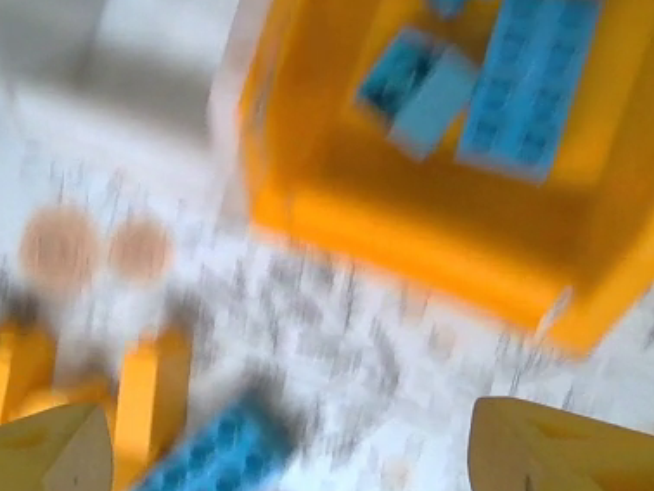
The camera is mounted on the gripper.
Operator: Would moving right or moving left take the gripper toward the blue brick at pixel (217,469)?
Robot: left
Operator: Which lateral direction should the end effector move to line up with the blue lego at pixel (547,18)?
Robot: right
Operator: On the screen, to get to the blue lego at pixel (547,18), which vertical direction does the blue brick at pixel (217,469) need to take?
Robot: up
